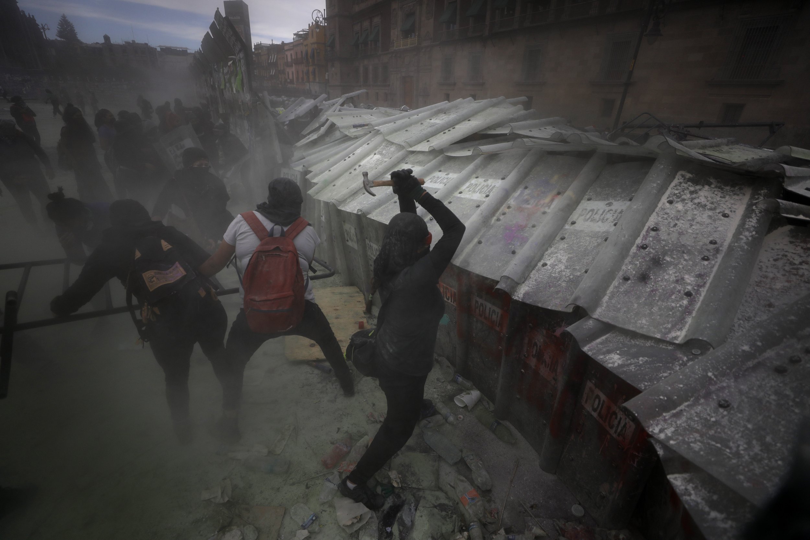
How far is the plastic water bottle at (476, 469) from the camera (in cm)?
252.7
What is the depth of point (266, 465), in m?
2.568
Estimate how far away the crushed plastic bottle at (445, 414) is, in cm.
301.4
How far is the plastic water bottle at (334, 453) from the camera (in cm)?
265.6
